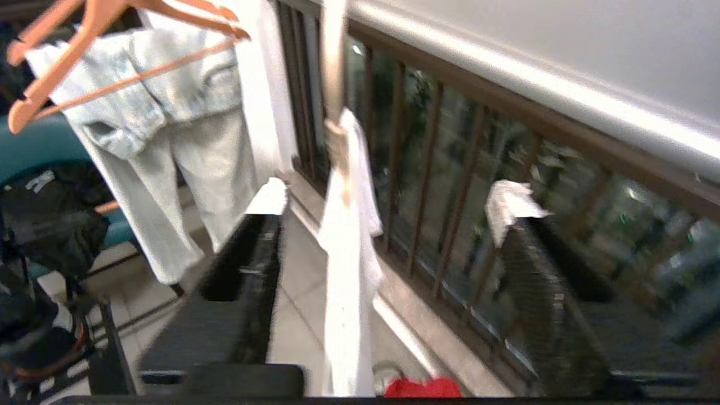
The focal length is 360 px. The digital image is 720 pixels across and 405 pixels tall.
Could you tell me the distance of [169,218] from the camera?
111.9cm

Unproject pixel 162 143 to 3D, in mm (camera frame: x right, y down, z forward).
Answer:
(-544, -159, 985)

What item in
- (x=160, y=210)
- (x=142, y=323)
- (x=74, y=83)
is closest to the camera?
(x=74, y=83)

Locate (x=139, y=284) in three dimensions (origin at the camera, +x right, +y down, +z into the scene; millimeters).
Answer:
(-1031, 380, 1666)

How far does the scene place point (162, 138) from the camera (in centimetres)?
98.2

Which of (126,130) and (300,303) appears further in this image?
(300,303)

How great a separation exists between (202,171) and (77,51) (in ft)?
1.751

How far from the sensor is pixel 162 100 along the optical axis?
884 mm

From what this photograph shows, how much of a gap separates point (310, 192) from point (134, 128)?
0.965 meters

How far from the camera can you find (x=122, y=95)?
824 millimetres

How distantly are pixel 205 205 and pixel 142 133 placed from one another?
340 mm

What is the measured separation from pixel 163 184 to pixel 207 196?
0.136 metres

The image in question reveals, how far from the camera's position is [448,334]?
4.021 ft

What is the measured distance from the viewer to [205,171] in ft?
3.584

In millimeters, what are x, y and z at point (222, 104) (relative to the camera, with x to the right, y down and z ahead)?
(-380, -263, 983)

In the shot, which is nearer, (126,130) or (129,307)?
(126,130)

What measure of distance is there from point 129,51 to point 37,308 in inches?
23.57

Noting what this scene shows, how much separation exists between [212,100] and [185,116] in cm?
8.1

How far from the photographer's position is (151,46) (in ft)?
2.705

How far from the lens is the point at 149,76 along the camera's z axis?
836mm

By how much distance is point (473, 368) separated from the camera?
115.4 centimetres

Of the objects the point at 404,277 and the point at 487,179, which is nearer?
the point at 487,179

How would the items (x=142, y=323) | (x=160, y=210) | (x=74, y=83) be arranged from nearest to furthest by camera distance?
(x=74, y=83) < (x=160, y=210) < (x=142, y=323)
